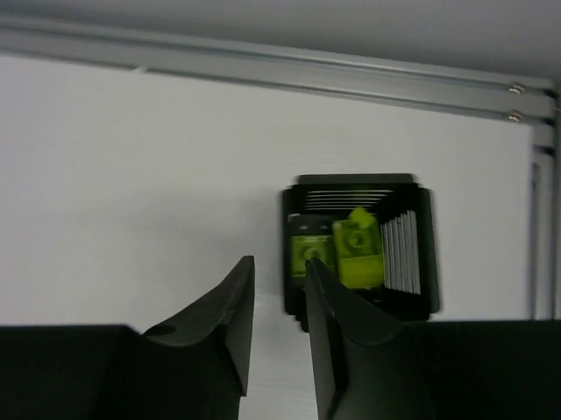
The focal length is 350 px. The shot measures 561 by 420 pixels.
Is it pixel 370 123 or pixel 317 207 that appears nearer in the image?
pixel 317 207

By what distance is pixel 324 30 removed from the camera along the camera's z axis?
1.004 ft

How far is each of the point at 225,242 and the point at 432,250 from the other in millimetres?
170

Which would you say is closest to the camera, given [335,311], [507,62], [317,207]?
[335,311]

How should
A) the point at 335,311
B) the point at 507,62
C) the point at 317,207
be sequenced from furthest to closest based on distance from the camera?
the point at 507,62
the point at 317,207
the point at 335,311

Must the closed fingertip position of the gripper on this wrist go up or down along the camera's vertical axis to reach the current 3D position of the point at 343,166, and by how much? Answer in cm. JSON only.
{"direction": "up", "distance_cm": 6.3}

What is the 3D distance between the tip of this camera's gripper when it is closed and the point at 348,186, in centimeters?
7.2

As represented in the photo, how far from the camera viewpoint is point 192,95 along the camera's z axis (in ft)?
1.03

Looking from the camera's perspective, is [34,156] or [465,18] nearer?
[465,18]

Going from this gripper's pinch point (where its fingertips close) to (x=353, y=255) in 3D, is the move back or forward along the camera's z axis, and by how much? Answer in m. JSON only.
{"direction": "forward", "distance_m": 0.103}

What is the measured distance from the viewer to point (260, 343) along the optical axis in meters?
0.28

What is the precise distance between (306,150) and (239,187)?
0.07m

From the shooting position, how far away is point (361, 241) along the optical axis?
0.831ft

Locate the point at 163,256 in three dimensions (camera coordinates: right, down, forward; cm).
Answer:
(-10.5, 3.6, 29.2)

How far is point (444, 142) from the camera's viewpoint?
0.30 m

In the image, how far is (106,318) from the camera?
285mm

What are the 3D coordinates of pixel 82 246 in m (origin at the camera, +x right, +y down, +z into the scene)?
(-0.176, 0.028, 0.295)

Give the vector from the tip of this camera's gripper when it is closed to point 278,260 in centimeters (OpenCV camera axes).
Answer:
(-0.4, 1.7, 14.1)

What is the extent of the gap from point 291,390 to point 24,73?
14.70 inches

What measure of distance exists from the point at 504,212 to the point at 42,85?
1.419 feet

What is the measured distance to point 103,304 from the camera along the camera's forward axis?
0.29 m

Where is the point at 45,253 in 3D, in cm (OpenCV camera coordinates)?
(-20.9, 3.4, 29.4)

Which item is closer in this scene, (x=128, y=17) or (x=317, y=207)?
(x=317, y=207)

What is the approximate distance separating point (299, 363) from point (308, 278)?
18.1cm

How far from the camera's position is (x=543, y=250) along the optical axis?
29.3cm

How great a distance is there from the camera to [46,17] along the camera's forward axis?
1.089 feet

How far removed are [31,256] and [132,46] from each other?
21.3 cm
